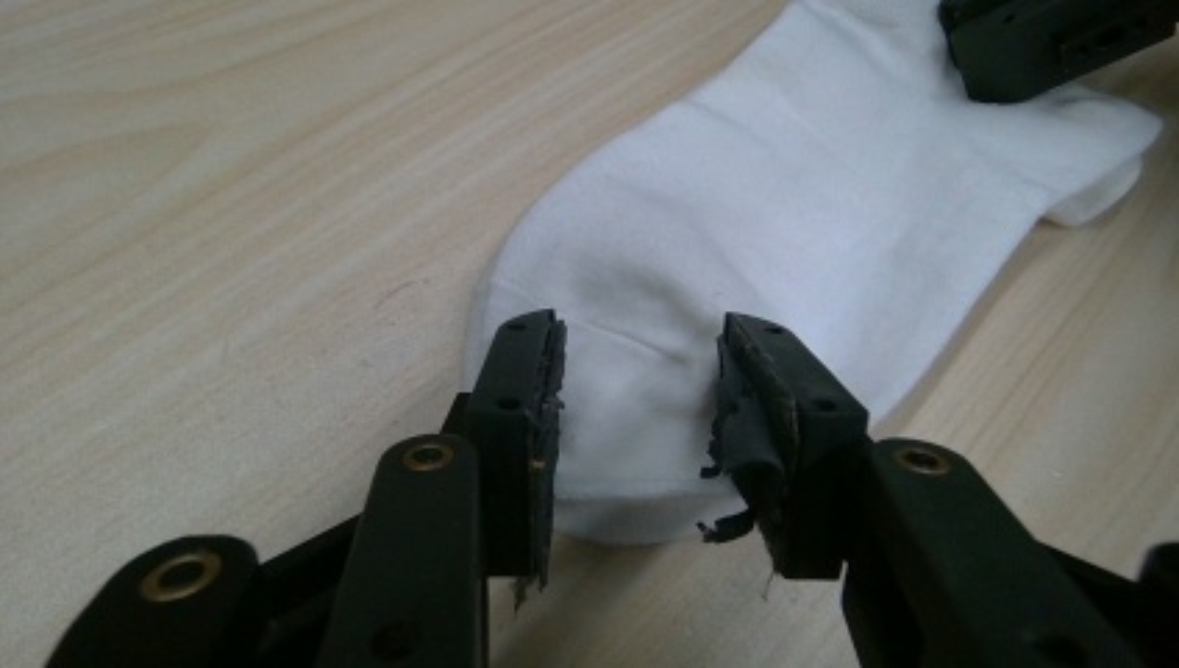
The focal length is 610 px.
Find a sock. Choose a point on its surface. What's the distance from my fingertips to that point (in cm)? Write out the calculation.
Where the fingertips would meet: pixel (641, 374), depth ≈ 11.4 cm
Sock: pixel (805, 210), depth ≈ 13.6 cm
Forward = object depth - fingertip depth = 13.6 - 11.4 = 2.2 cm
Right of the fingertips ≈ 3.9 cm
Down from the fingertips ≈ -3.5 cm
Total distance = √(forward² + right² + down²) = √(2.2² + 3.9² + (-3.5)²) = 5.7 cm
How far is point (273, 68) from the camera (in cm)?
14.3
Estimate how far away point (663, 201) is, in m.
0.126
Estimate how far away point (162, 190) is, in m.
0.125
